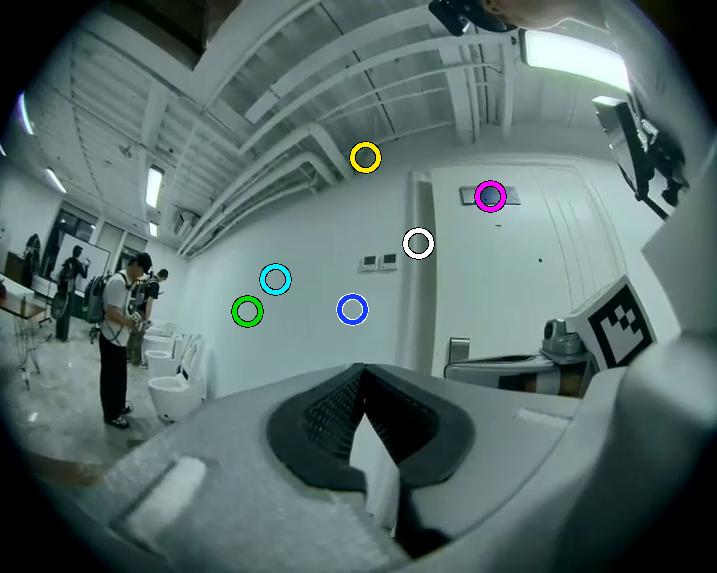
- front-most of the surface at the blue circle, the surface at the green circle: the surface at the blue circle
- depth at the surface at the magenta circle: 24.2 in
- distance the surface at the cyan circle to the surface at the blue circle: 29.4 in
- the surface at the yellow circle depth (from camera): 46.0 in
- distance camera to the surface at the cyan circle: 48.5 in
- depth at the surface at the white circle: 30.1 in
